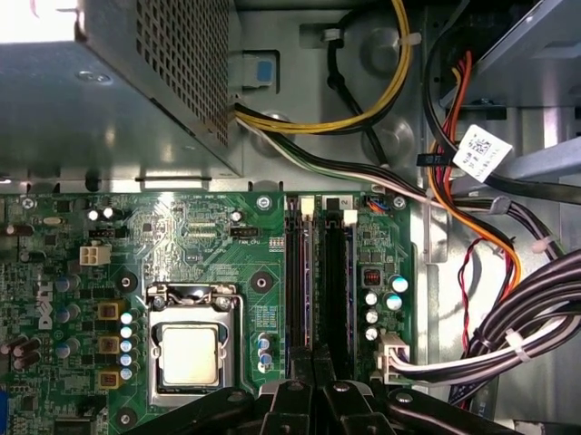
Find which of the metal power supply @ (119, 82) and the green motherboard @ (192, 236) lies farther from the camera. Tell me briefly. Farther: the green motherboard
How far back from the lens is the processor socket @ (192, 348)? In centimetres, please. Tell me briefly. About 18.9 cm from the camera.
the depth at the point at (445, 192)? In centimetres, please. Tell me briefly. Its depth is about 16.8 cm.
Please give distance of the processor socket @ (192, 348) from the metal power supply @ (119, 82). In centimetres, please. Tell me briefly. About 15.2 cm.
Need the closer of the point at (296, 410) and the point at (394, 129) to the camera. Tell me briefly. The closer one is the point at (296, 410).
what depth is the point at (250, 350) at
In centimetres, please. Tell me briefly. Its depth is about 19.3 cm.
